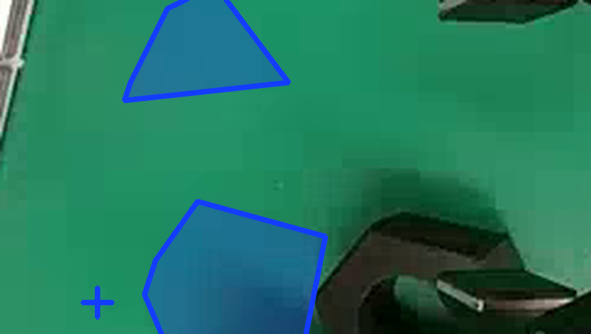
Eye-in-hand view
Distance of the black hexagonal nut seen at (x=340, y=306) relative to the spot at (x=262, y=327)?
Around 10.0 cm, point to point.
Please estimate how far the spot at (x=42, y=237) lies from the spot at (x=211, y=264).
approx 19.3 cm
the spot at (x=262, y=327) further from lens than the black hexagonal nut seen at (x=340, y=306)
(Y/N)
Y
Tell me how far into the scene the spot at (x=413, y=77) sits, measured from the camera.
About 28.1 cm from the camera.
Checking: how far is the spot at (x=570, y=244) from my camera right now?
Close to 25.4 cm.
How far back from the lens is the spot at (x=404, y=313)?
Depth: 29.0 cm.
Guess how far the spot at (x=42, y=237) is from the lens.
I'd say 44.8 cm.
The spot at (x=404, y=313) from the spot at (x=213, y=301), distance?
Roughly 13.0 cm.
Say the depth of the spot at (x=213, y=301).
It's 35.6 cm away.
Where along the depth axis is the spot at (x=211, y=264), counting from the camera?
That's 35.5 cm.
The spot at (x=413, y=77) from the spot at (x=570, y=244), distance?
Approximately 10.4 cm.
